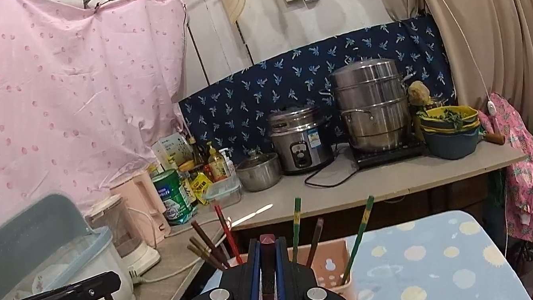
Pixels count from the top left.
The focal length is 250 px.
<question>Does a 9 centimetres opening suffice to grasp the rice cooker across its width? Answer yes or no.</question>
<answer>no</answer>
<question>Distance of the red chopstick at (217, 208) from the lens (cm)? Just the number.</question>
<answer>41.3</answer>
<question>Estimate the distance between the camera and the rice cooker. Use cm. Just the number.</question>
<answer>94.3</answer>
